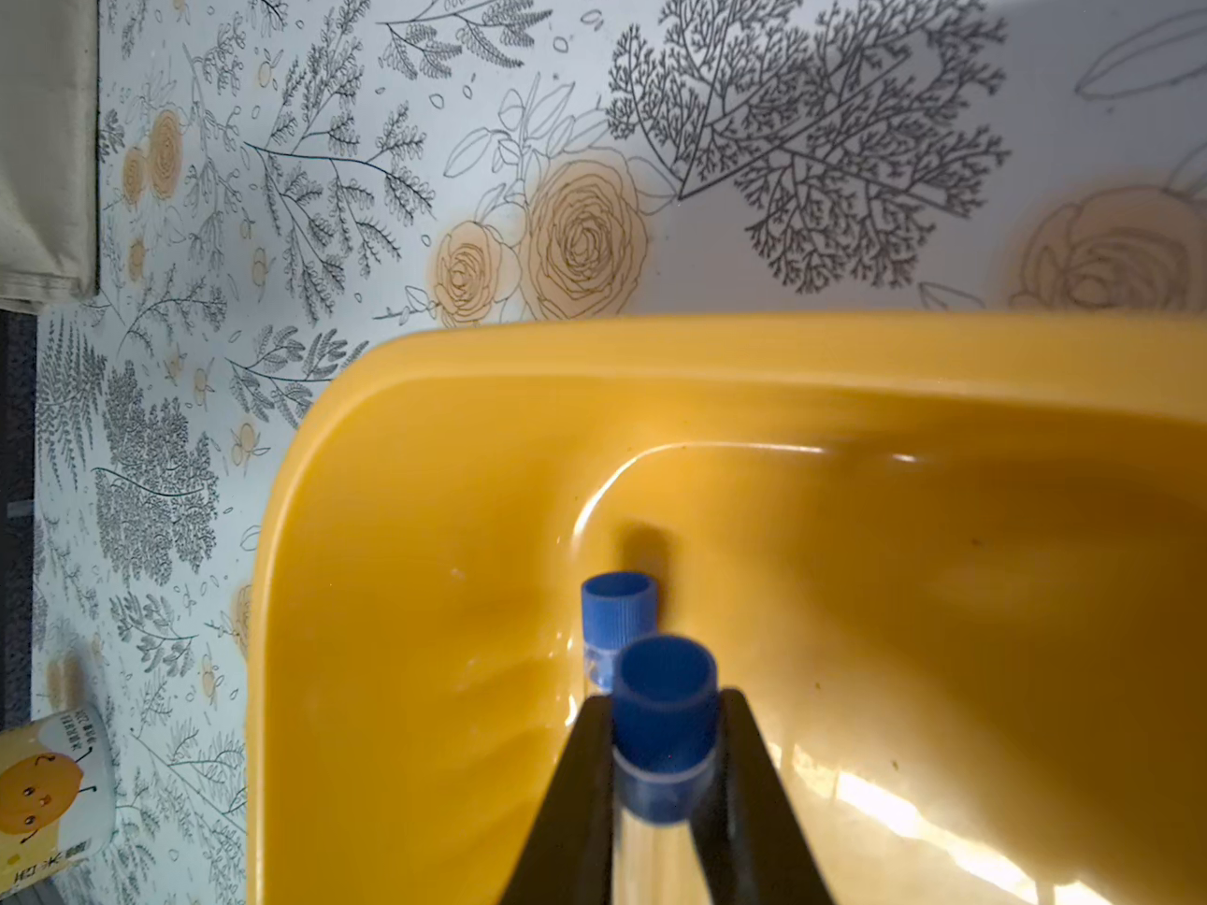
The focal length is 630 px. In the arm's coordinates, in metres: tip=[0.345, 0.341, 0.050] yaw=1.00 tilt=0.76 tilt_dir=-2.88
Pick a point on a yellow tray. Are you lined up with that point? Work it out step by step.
Yellow tray: pixel (1110, 589)
Where the gripper would land if lowered straight down: (752, 656)
Gap right in the picture ≈ 0.056 m
Gap up in the picture ≈ 0.022 m
Picture right, in the arm's axes = (cos(yaw), sin(yaw)) = (cos(1.00), sin(1.00)) = (0.540, 0.841)
Picture up, in the arm's axes = (-sin(yaw), cos(yaw)) = (-0.841, 0.540)
Move = gap right * picture right + gap up * picture up = 0.056 * (0.540, 0.841) + 0.022 * (-0.841, 0.540) = (0.012, 0.059) m
New position = tip + move = (0.345, 0.341) + (0.012, 0.059) = (0.357, 0.400) m
Distance to move = sqrt(0.012^2 + 0.059^2) = 0.060 m
Lined up (within 0.02 m)? 0.060 >= 0.02, so no
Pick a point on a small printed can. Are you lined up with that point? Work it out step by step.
Small printed can: pixel (13, 803)
Where the gripper would land if lowered straight down: (752, 656)
Gap right in the picture ≈ -0.371 m
Gap up in the picture ≈ -0.143 m
Picture right, in the arm's axes = (cos(yaw), sin(yaw)) = (cos(1.00), sin(1.00)) = (0.540, 0.841)
Picture up, in the arm's axes = (-sin(yaw), cos(yaw)) = (-0.841, 0.540)
Move = gap right * picture right + gap up * picture up = -0.371 * (0.540, 0.841) + (-0.143) * (-0.841, 0.540) = (-0.080, -0.389) m
New position = tip + move = (0.345, 0.341) + (-0.080, -0.389) = (0.265, -0.048) m
Distance to move = sqrt((-0.080)^2 + (-0.389)^2) = 0.397 m
Lined up (within 0.02 m)? 0.397 >= 0.02, so no
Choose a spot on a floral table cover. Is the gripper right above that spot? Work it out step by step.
Floral table cover: pixel (518, 64)
Where the gripper would land if lowered straight down: (752, 656)
Gap right in the picture ≈ -0.067 m
Gap up in the picture ≈ 0.125 m
Picture right, in the arm's axes = (cos(yaw), sin(yaw)) = (cos(1.00), sin(1.00)) = (0.540, 0.841)
Picture up, in the arm's axes = (-sin(yaw), cos(yaw)) = (-0.841, 0.540)
Move = gap right * picture right + gap up * picture up = -0.067 * (0.540, 0.841) + 0.125 * (-0.841, 0.540) = (-0.141, 0.011) m
New position = tip + move = (0.345, 0.341) + (-0.141, 0.011) = (0.204, 0.352) m
Distance to move = sqrt((-0.141)^2 + 0.011^2) = 0.141 m
Lined up (within 0.02 m)? 0.141 >= 0.02, so no
